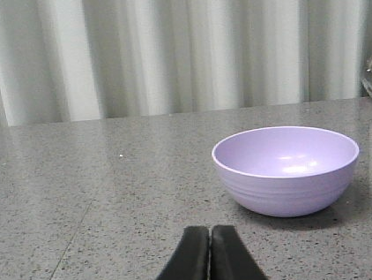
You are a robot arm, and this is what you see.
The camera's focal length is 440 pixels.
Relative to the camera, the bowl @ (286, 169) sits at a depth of 46 cm.
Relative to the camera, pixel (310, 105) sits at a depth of 77 cm.
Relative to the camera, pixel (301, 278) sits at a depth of 32 cm.
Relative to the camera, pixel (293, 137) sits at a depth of 46 cm.
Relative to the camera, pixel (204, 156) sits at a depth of 58 cm.
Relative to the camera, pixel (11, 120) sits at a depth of 83 cm.
